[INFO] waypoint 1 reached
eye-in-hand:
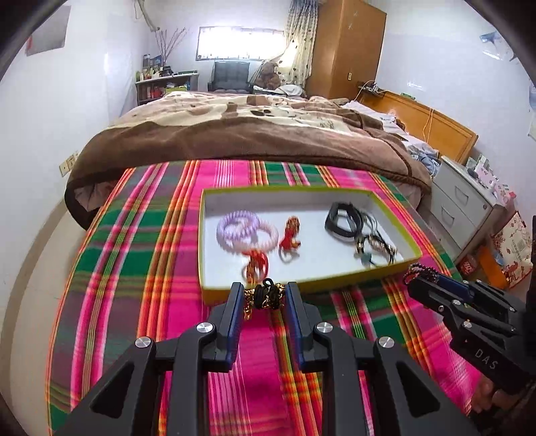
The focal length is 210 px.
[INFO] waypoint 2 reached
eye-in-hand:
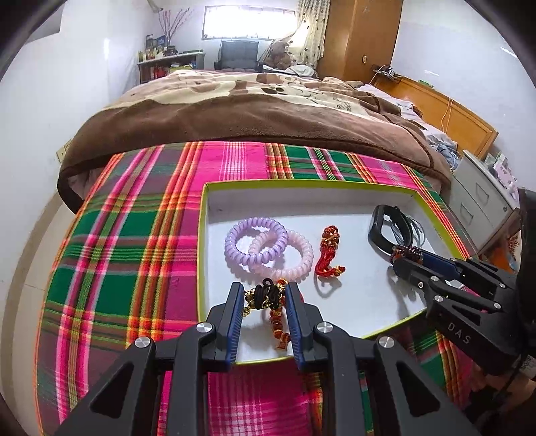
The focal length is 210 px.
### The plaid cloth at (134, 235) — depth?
17.2 cm.

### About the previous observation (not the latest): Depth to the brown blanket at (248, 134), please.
69.0 cm.

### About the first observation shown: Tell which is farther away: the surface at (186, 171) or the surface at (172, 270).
The surface at (186, 171).

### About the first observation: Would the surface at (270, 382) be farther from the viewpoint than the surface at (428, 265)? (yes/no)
No.

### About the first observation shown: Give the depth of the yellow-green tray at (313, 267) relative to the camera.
22.9 cm.

